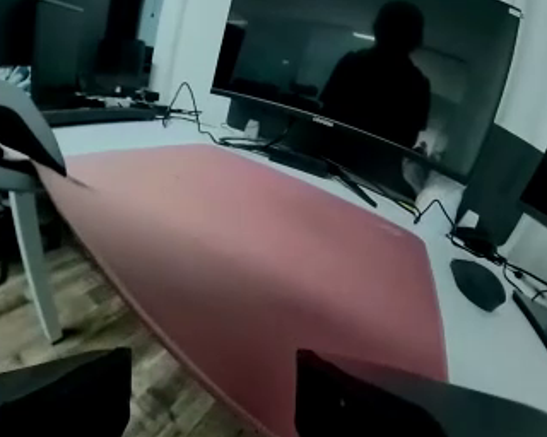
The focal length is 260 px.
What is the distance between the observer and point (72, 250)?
3.438 feet

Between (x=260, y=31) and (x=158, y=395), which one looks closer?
(x=260, y=31)

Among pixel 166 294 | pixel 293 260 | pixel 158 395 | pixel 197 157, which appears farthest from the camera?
pixel 158 395

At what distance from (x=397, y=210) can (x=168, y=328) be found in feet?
1.748

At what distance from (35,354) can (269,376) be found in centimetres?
98.0

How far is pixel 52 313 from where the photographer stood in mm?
580

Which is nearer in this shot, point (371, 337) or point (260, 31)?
point (371, 337)

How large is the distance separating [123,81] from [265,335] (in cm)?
114.2

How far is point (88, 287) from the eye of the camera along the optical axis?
35.82 inches

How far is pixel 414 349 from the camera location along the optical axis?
0.151m

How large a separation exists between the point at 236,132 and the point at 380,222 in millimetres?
553

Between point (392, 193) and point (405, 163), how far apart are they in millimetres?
80

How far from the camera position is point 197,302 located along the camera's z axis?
0.379ft

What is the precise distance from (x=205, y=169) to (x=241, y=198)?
90 millimetres

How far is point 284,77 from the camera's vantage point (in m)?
0.557

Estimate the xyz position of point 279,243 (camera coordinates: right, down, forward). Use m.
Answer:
(0.004, 0.017, 0.182)

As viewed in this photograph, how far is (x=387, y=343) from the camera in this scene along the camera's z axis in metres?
0.145

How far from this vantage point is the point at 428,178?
0.545 meters

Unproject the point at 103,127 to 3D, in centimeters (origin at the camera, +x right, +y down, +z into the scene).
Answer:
(-34.4, -19.9, 44.6)

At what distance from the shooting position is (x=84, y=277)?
946 millimetres

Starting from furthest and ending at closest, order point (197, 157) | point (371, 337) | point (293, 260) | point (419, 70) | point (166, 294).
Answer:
point (419, 70)
point (197, 157)
point (293, 260)
point (371, 337)
point (166, 294)

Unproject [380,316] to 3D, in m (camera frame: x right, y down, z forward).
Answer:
(0.069, 0.061, 0.160)

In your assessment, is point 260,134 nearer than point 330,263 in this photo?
No
